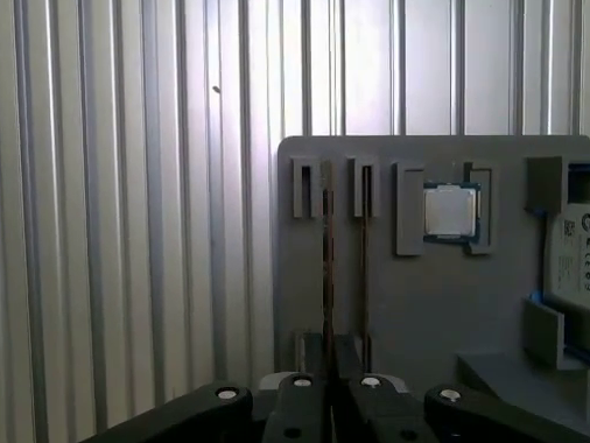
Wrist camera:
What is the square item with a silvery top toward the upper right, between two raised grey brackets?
It looks like a computer processor chip.

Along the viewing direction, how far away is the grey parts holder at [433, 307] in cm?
30.0

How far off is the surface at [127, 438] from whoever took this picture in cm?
8.7

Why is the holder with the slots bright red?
The holder with the slots is actually grey, not bright red.

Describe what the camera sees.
A grey holder with raised slots sits against a ridged, silvery-white surface, holding thin upright boards, a square chip and a part with a white label. Dark gripper fingers reach in from the bottom of the view, close to the thin boards.

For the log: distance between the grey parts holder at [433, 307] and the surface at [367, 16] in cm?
19.2

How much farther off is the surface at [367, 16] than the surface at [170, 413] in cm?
19.4

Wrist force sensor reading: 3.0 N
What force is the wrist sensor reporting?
The wrist sensor is reporting a force of 3.0 N.

